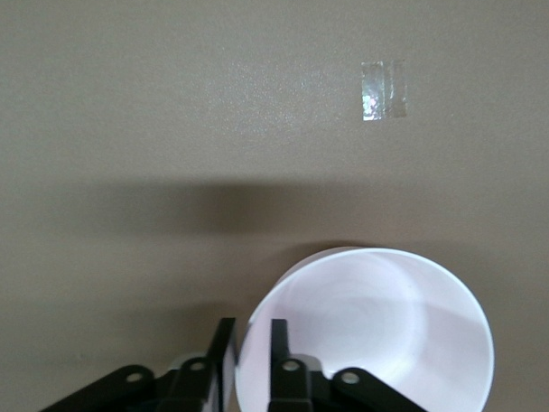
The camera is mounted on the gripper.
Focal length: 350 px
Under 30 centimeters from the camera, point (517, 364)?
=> yes
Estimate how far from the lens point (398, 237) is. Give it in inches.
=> 7.7 inches
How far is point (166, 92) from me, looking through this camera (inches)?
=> 7.1 inches
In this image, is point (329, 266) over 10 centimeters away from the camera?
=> yes
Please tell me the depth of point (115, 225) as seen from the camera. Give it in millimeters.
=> 189 millimeters
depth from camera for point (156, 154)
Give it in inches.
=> 7.3 inches
